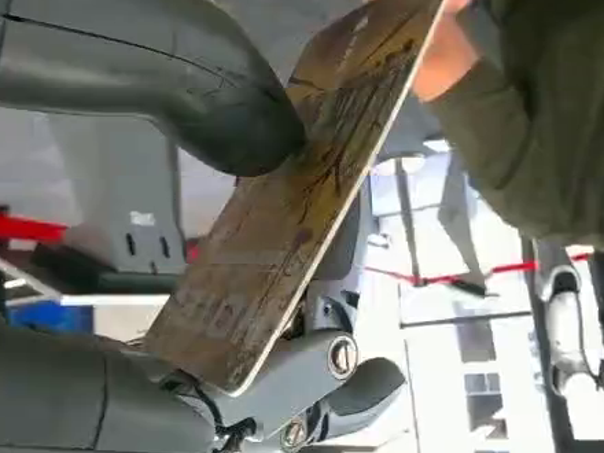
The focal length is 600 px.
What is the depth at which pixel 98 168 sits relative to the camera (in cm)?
121.6

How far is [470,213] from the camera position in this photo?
11.154ft

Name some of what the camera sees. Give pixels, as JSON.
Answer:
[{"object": "gold-brown card", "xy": [302, 179]}]

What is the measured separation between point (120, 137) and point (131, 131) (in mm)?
39

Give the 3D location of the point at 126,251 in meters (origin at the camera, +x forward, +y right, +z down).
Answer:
(1.204, -0.359, 0.052)

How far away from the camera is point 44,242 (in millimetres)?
1330

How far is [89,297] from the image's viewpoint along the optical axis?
1.062 metres

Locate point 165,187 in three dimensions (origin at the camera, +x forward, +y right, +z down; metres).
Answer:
(1.350, -0.314, -0.090)

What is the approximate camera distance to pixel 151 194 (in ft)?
4.300

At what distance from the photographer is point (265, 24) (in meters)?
2.137

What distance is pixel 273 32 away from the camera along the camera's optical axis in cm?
220.2

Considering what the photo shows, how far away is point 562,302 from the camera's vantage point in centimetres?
165.0
